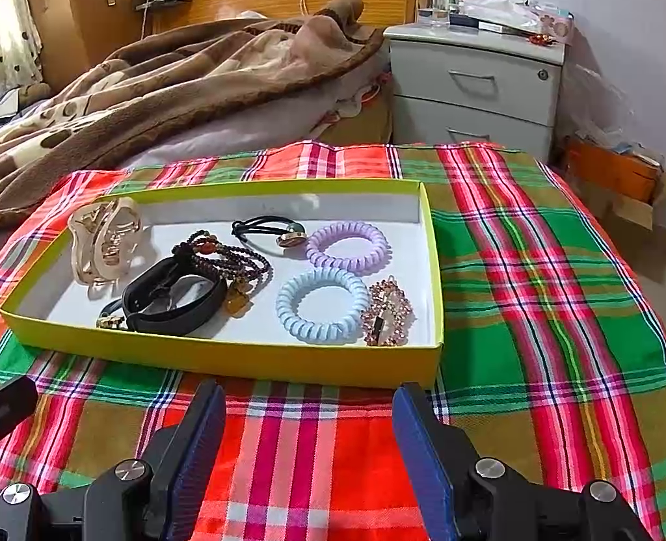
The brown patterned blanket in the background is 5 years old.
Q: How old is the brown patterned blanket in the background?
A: The blanket is 5 years old.
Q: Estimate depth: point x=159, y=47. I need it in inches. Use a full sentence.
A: The z-distance from the camera to point x=159, y=47 is 46.6 inches.
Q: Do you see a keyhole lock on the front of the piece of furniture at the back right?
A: Yes, there is a round lock on its upper drawer.
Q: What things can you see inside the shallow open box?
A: I can see a claw clip, a black wristband, a dark beaded string, a black cord with a metallic piece, a purple and a light blue spiral hair tie, and a pinkish beaded piece.
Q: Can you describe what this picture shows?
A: An open, shallow box of hair accessories and jewelry sits on a colorful plaid cloth in front of your gripper, with a bed and a grey cabinet in the background.
